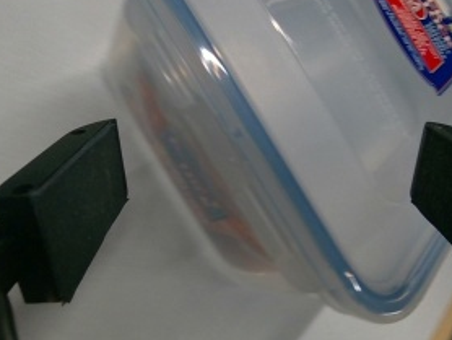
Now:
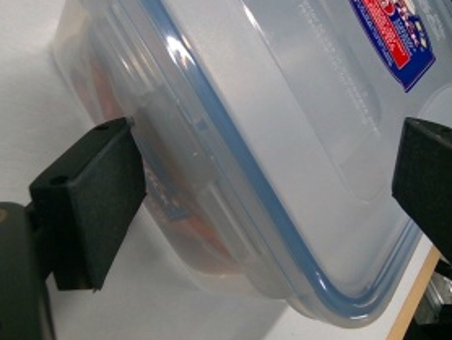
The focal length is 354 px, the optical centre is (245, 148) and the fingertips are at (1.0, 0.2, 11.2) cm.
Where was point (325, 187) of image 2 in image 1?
[356, 189]
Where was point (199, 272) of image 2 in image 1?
[238, 270]
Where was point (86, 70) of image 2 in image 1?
[134, 85]
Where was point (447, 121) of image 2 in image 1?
out of view
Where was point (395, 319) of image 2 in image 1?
[439, 322]
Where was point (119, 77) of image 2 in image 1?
[163, 91]
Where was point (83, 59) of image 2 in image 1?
[131, 75]
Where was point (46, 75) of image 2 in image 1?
[98, 90]
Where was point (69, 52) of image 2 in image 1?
[118, 70]
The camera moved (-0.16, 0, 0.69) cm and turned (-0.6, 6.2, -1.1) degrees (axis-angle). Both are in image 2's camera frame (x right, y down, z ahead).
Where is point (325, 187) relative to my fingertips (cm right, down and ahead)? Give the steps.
Match in image 1: (356, 189)
Lens distortion: small
Without the rotation = (356, 189) rotated by (0.6, -6.2, 1.1) degrees = (314, 186)
Disparity in x = 314 - 325 = -11 px
Pixels from centre = 314 - 245 = 69 px
Depth = (focal length · move right - pixels from centre · move ahead) / disparity = (354 · (-0.16) - 69 · 0.69) / (-11) = (-56.64 - 47.61) / (-11) = -104.25 / (-11) = 9.5 cm
Right of the camera = (x - centre x) · depth / focal length = (325 - 245) · 9.5 / 354 = 2.1 cm
Down from the camera = (y - centre y) · depth / focal length = (187 - 148) · 9.5 / 354 = 1.0 cm
Offset = (right, down, depth) - fingertips = (2.1, 1.0, 9.5) - (1.0, 0.2, 11.2) = (1.1, 0.8, -1.7) cm
Between the fingers? yes
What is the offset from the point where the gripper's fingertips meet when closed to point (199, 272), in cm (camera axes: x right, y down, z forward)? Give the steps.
Match in image 1: (238, 270)
Lens distortion: small
Without the rotation = (238, 270) rotated by (0.6, -6.2, 1.1) degrees = (197, 266)
Disparity in y = 266 - 272 = -6 px, too small to triangulate
Estimated depth ≈ 13.2 cm
Right of the camera = (x - centre x) · depth / focal length = (199 - 245) · 13.2 / 354 = -1.7 cm
Down from the camera = (y - centre y) · depth / focal length = (272 - 148) · 13.2 / 354 = 4.6 cm
Offset = (right, down, depth) - fingertips = (-1.7, 4.6, 13.2) - (1.0, 0.2, 11.2) = (-2.7, 4.4, 2.0) cm
Between the fingers? no
